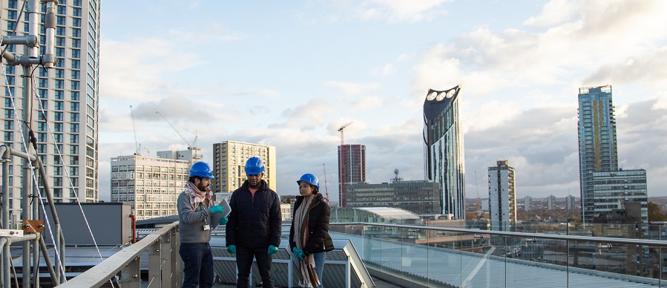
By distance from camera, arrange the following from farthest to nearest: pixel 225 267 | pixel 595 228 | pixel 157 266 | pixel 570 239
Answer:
pixel 595 228
pixel 225 267
pixel 570 239
pixel 157 266

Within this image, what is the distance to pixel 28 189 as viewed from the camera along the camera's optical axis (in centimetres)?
708

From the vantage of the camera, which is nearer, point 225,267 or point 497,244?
point 497,244

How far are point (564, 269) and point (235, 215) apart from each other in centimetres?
334

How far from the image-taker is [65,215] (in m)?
17.2

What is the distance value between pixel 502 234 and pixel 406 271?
3.17m

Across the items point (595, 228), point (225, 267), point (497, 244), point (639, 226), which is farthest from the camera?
point (595, 228)

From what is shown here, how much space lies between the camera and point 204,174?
6.66 m

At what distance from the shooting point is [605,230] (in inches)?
636

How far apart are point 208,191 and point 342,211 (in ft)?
71.6

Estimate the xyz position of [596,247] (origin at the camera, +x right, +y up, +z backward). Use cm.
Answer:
(241, -95, -613)

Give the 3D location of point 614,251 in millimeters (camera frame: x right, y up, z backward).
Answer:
(2469, -941, -5878)

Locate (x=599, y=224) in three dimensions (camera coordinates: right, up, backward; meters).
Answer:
(6.34, -1.91, -15.91)

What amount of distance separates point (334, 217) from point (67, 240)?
12.8m

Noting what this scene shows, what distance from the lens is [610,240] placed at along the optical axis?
5.83 meters

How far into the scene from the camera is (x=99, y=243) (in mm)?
17198

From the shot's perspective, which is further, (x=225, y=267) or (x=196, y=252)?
(x=225, y=267)

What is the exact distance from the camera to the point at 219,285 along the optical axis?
10472mm

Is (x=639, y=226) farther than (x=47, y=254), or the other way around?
(x=639, y=226)

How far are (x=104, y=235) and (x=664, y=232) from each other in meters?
13.0

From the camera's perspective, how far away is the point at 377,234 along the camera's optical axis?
11.9 metres

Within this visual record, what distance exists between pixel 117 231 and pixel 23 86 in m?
10.6

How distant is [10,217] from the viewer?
6.44m
